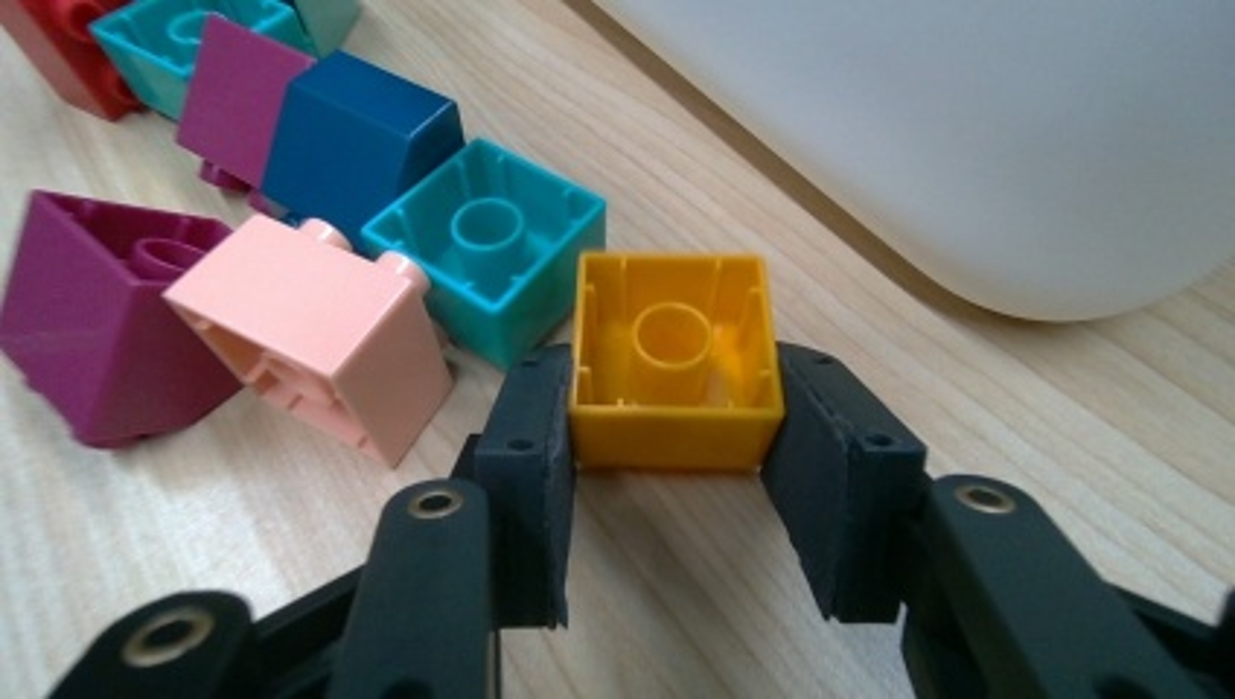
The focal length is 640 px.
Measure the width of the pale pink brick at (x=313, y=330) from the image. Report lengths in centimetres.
I'd say 4.3 centimetres.
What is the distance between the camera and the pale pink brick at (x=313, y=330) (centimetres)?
Around 9.0 centimetres.
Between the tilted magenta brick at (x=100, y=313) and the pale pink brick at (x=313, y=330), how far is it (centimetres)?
I'd say 3.9 centimetres.
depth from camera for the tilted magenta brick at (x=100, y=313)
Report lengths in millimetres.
Roughly 98 millimetres from the viewpoint.
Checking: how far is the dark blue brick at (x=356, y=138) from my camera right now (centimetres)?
11.6 centimetres or so.
